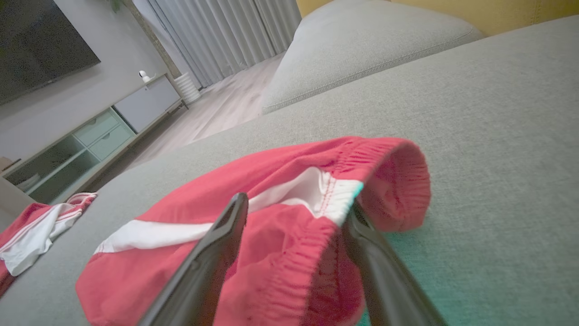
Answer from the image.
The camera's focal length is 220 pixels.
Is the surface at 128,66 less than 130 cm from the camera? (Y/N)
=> N
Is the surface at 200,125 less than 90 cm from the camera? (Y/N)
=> N
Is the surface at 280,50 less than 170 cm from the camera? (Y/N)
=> N
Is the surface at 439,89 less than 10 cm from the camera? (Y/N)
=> N
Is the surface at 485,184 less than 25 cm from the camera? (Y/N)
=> Y
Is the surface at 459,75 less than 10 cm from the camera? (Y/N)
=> N
